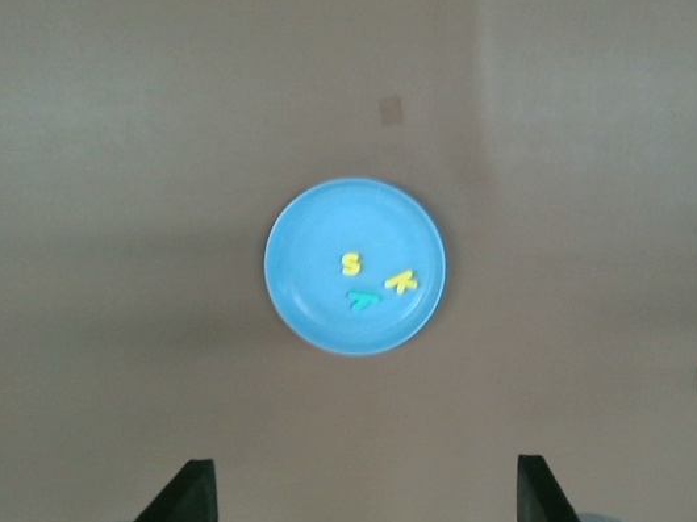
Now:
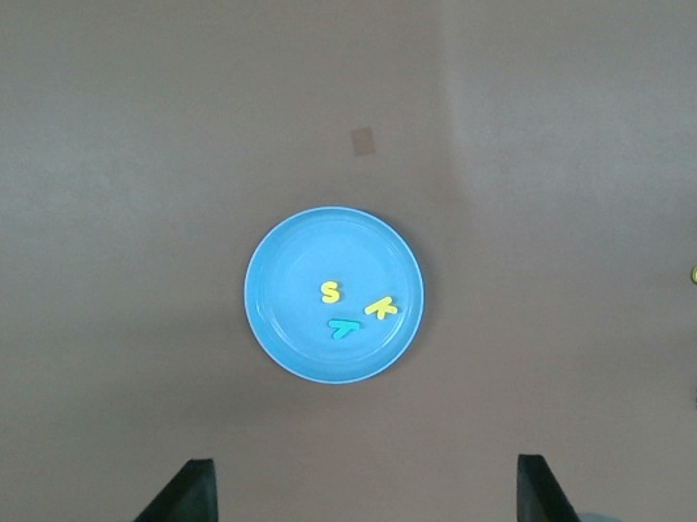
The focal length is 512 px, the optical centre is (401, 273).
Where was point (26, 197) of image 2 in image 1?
[36, 151]
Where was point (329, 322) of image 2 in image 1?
[348, 294]
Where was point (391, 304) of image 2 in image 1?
[411, 279]
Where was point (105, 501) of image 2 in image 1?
[120, 456]
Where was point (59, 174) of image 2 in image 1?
[71, 128]
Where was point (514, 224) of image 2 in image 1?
[540, 204]
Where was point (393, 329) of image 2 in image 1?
[412, 304]
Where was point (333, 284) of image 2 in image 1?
[354, 256]
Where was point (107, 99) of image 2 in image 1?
[121, 49]
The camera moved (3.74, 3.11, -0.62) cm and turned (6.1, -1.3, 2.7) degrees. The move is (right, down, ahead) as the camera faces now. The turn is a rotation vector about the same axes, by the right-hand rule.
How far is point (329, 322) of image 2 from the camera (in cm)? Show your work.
In image 1: (348, 294)
Lens distortion: small
Corrected for the turn = (348, 294) rotated by (-6.1, 1.3, -2.7) degrees = (362, 351)
Parallax in x = 362 - 329 = 33 px
Pixels from centre = 362 - 401 = -39 px
Depth = (focal length * move right - pixels from centre * move ahead) / parallax = (512 * 3.74 - (-39) * (-0.62)) / 33 = (1914.88 - 24.18) / 33 = 1890.7 / 33 = 57.3 cm
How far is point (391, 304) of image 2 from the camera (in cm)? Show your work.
In image 1: (411, 279)
Lens distortion: small
Corrected for the turn = (411, 279) rotated by (-6.1, 1.3, -2.7) degrees = (424, 333)
Parallax in x = 424 - 391 = 33 px
Pixels from centre = 424 - 401 = 23 px
Depth = (focal length * move right - pixels from centre * move ahead) / parallax = (512 * 3.74 - 23 * (-0.62)) / 33 = (1914.88 - (-14.26)) / 33 = 1929.14 / 33 = 58.5 cm
